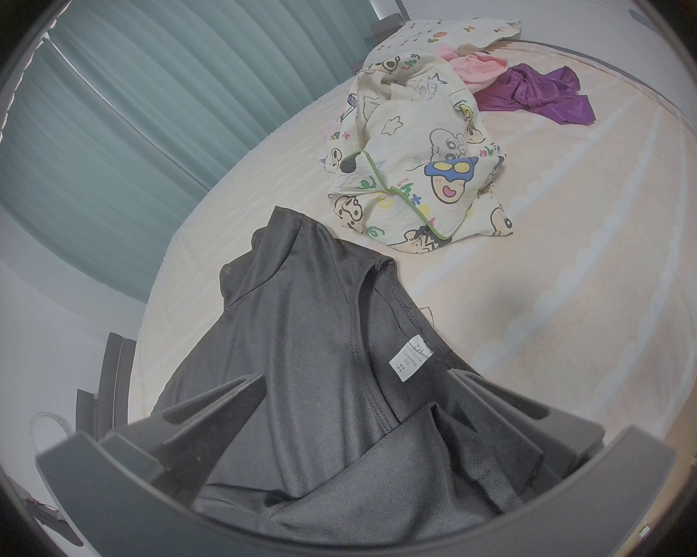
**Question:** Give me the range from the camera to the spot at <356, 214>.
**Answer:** The spot at <356, 214> sits about 6.8 inches away.

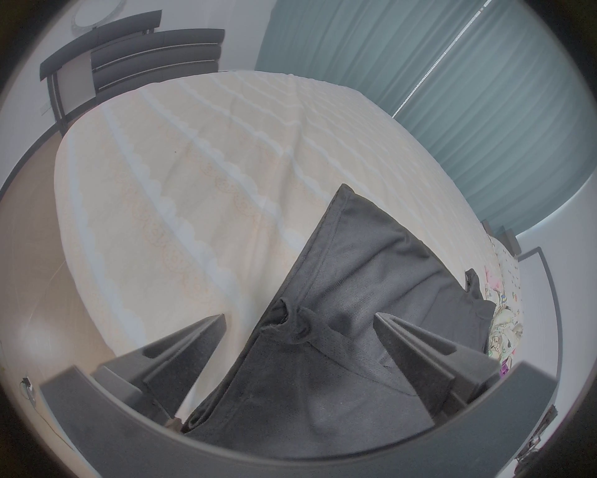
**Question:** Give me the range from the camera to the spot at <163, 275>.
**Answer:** The spot at <163, 275> sits about 3.9 inches away.

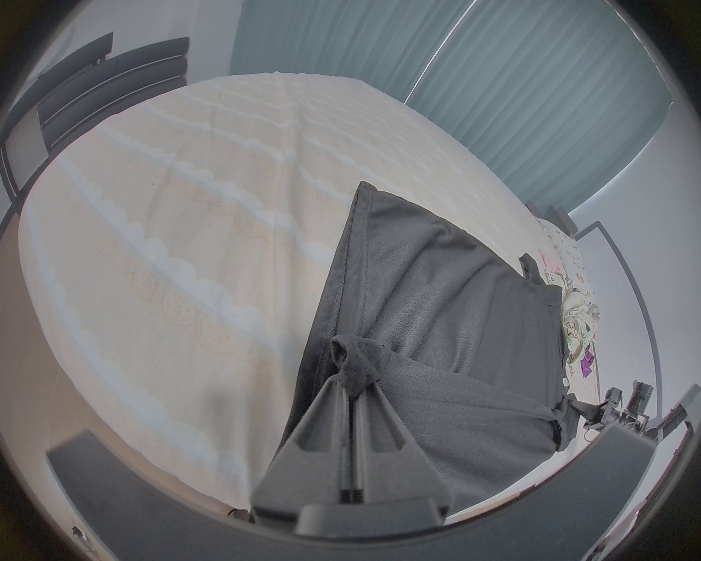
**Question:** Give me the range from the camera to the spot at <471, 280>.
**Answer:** The spot at <471, 280> sits about 8.1 inches away.

